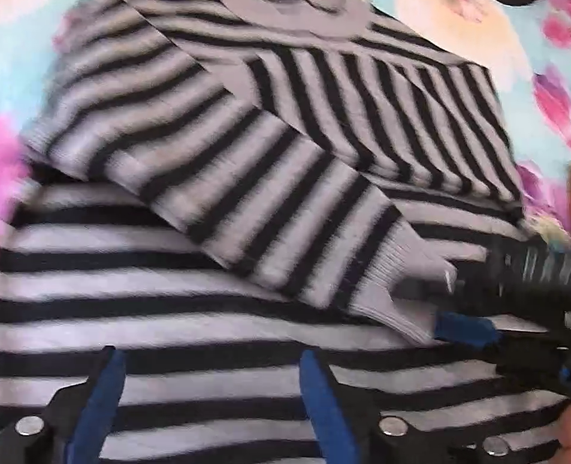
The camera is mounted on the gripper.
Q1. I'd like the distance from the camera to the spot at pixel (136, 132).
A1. It's 17.2 centimeters away.

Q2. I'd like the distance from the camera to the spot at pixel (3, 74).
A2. It's 18.1 centimeters away.

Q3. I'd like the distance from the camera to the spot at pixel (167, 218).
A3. It's 16.7 centimeters away.

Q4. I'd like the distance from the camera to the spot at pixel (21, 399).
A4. It's 11.6 centimeters away.

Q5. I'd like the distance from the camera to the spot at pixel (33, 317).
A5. It's 13.4 centimeters away.

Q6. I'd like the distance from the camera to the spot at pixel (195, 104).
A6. It's 19.5 centimeters away.

